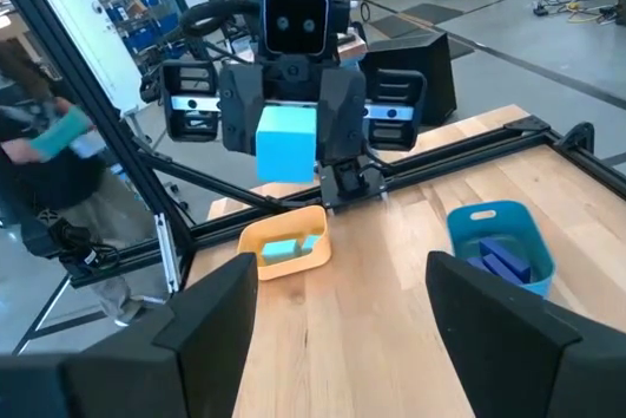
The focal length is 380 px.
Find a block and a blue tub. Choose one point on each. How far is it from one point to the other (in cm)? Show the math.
Block: at (491, 247), depth ≈ 51.1 cm
Blue tub: at (500, 221), depth ≈ 53.8 cm
Offset in the image plane ≈ 4.2 cm
Depth offset = 53.8 - 51.1 = 2.7 cm
Total distance = √(offset in the image plane² + depth offset²) = √(4.2² + 2.7²) = 5.0 cm
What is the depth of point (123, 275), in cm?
86.1
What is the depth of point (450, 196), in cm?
66.8
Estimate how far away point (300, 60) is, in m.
0.275
